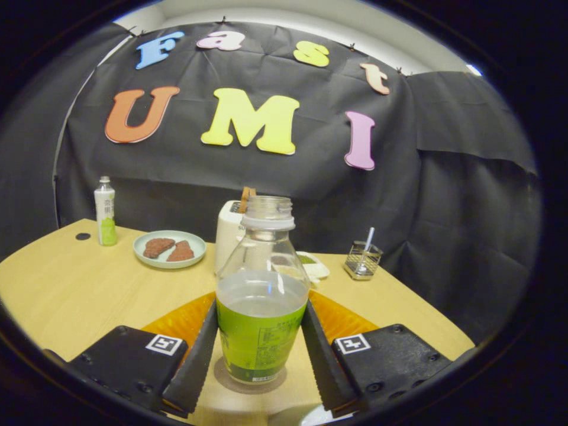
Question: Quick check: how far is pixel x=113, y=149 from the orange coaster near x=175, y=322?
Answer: approximately 77.9 centimetres

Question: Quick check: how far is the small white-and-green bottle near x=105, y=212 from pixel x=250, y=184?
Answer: approximately 47.8 centimetres

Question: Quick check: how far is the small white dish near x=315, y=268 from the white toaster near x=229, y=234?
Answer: approximately 27.0 centimetres

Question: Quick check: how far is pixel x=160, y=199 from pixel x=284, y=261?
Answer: approximately 62.8 centimetres

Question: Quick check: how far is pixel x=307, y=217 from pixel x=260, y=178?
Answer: approximately 23.9 centimetres

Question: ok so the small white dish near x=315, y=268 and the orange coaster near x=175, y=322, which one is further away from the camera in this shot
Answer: the small white dish

